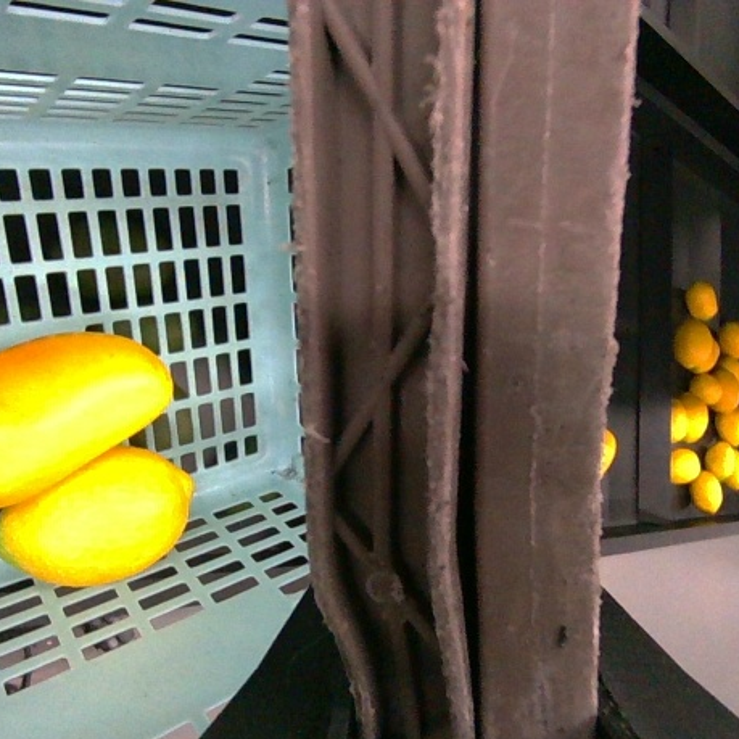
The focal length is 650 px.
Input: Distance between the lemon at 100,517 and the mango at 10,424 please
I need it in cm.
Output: 5.4 cm
